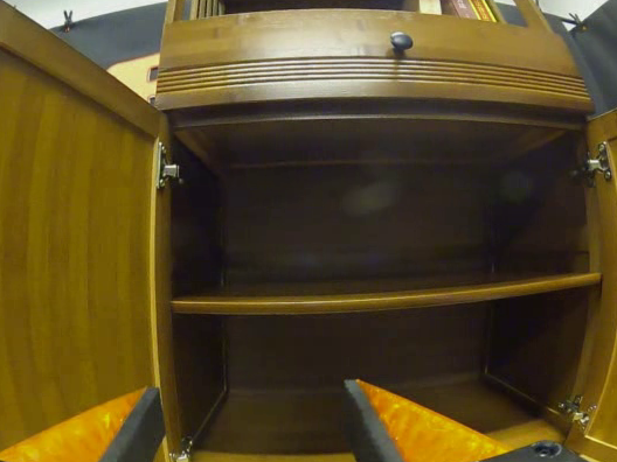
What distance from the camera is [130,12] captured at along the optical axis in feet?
3.050

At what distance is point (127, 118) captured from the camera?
29.4 cm

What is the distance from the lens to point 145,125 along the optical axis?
0.327 m

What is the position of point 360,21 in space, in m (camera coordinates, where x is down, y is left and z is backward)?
(-0.289, -0.075, -0.390)

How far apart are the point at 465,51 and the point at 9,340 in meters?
0.543

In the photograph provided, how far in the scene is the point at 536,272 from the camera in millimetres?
525

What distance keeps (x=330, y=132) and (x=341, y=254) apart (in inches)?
12.49

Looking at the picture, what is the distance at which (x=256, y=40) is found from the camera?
384 millimetres

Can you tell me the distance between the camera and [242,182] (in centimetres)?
68.3

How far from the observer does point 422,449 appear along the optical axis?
0.092 metres

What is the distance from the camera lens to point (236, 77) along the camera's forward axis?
0.374m

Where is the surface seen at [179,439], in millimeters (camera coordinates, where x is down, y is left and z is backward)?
(304, 150, -385)

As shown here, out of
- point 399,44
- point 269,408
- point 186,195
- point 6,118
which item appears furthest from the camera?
point 269,408

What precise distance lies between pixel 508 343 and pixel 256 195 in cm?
60.2

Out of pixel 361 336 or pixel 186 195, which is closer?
pixel 186 195

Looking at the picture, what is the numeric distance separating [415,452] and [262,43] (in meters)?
0.442

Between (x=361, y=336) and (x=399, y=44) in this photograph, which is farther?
(x=361, y=336)

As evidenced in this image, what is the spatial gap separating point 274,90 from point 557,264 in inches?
19.43

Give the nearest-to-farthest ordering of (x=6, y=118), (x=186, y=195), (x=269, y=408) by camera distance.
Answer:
(x=6, y=118) → (x=186, y=195) → (x=269, y=408)

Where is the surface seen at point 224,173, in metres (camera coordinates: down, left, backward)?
(-0.123, 0.154, -0.676)

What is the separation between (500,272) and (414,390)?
32.7 centimetres

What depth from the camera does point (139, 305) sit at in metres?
0.320

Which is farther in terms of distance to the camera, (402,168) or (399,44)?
(402,168)
